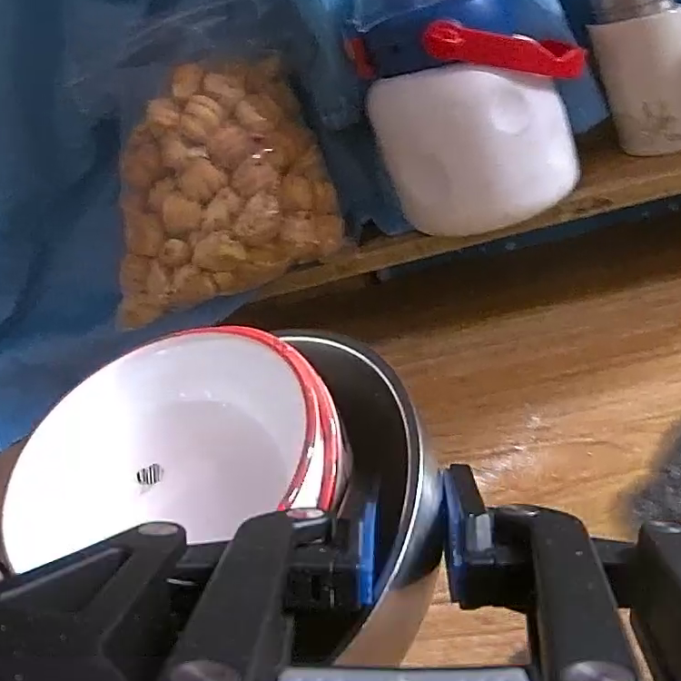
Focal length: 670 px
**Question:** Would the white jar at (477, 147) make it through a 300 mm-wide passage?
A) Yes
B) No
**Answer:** A)

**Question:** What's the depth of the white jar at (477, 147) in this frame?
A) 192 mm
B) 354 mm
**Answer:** B)

